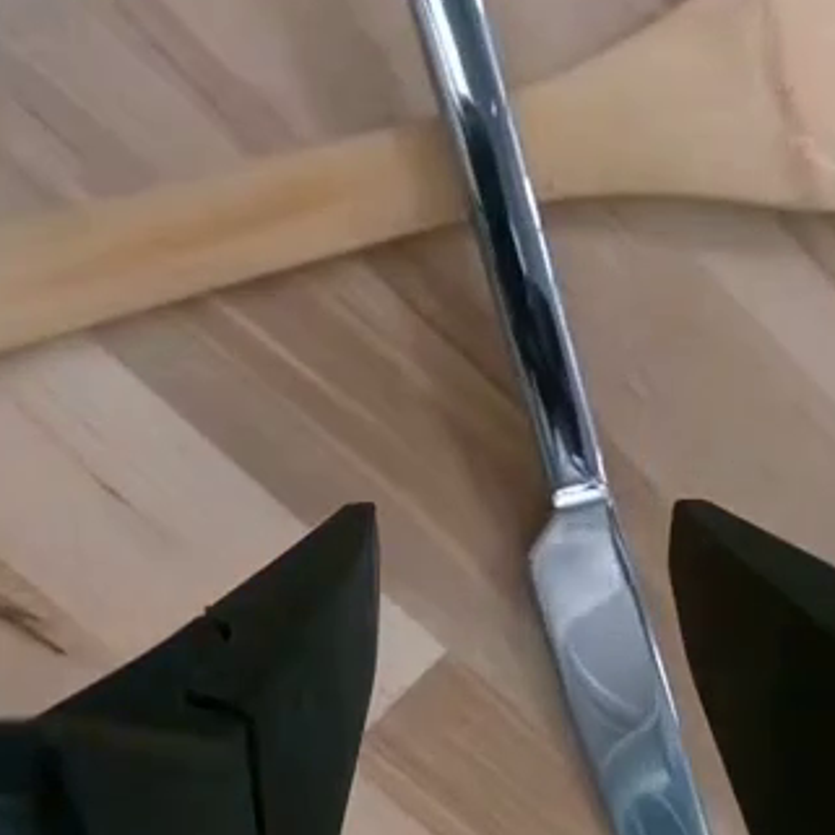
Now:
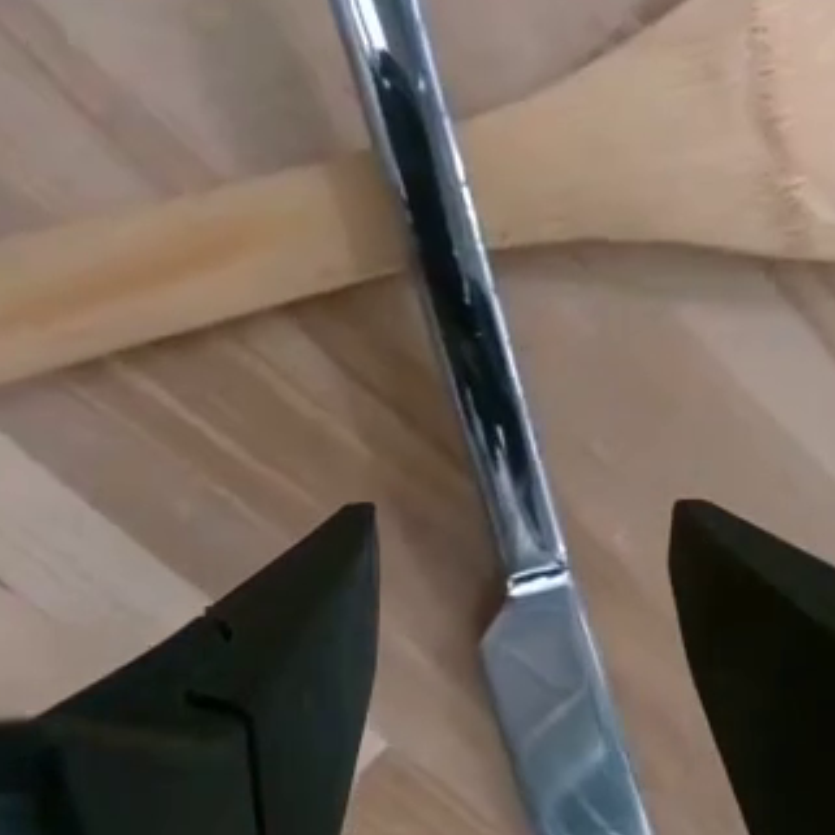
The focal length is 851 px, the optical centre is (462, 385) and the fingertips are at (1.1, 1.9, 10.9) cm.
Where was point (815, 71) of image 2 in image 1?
[823, 46]
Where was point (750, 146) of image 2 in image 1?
[765, 112]
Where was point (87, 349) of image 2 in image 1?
[191, 287]
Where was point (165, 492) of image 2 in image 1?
[253, 415]
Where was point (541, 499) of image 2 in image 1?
[584, 426]
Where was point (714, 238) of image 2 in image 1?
[732, 191]
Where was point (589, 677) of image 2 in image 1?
[627, 596]
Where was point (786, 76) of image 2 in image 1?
[797, 51]
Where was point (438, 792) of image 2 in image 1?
[487, 694]
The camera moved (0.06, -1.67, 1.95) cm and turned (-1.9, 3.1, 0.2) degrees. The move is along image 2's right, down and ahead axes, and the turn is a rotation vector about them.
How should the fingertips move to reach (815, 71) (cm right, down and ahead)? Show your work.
In image 1: (823, 46)
Lens distortion: small
Without the rotation = (823, 46) rotated by (1.9, -3.1, -0.2) degrees = (773, 19)
Parallax in y = 19 − 71 = -52 px
Pixels from centre = 19 − 385 = -366 px
Depth = (focal length × move down − pixels from centre × move ahead) ÷ parallax = (851 × (-1.67) − (-366) × 1.95) ÷ (-52) = (-1421.17 − (-713.7)) ÷ (-52) = -707.47 ÷ (-52) = 13.6 cm
Right of the camera = (x − centre x) × depth ÷ focal length = (815 − 462) × 13.6 ÷ 851 = 5.6 cm
Down from the camera = (y − centre y) × depth ÷ focal length = (71 − 385) × 13.6 ÷ 851 = -5.0 cm
Offset = (right, down, depth) − fingertips = (5.6, -5.0, 13.6) − (1.1, 1.9, 10.9) = (4.5, -6.9, 2.7) cm
Between the fingers? no
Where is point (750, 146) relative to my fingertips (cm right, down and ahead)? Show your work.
In image 1: (765, 112)
Lens distortion: small
Without the rotation = (765, 112) rotated by (1.9, -3.1, -0.2) degrees = (716, 85)
Parallax in y = 85 − 146 = -61 px
Pixels from centre = 85 − 385 = -300 px
Depth = (focal length × move down − pixels from centre × move ahead) ÷ parallax = (851 × (-1.67) − (-300) × 1.95) ÷ (-61) = (-1421.17 − (-585)) ÷ (-61) = -836.17 ÷ (-61) = 13.7 cm
Right of the camera = (x − centre x) × depth ÷ focal length = (750 − 462) × 13.7 ÷ 851 = 4.6 cm
Down from the camera = (y − centre y) × depth ÷ focal length = (146 − 385) × 13.7 ÷ 851 = -3.8 cm
Offset = (right, down, depth) − fingertips = (4.6, -3.8, 13.7) − (1.1, 1.9, 10.9) = (3.5, -5.7, 2.8) cm
Between the fingers? no
